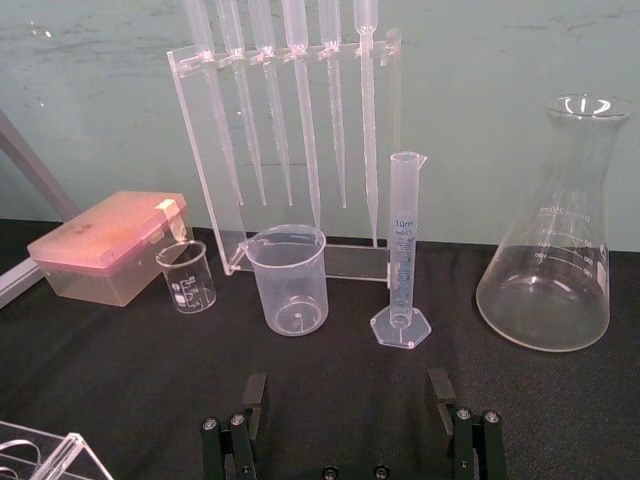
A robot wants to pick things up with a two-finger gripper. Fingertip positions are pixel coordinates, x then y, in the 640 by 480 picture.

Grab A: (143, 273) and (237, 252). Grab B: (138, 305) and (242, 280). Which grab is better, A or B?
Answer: B

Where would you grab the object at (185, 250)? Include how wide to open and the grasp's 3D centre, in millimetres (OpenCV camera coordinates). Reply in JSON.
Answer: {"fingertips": [[160, 275], [222, 289]], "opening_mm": 66, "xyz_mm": [-112, 30, 329]}

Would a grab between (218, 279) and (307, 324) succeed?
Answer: No

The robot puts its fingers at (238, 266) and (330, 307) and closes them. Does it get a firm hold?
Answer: Yes

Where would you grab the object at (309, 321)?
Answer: [[237, 284], [341, 266]]

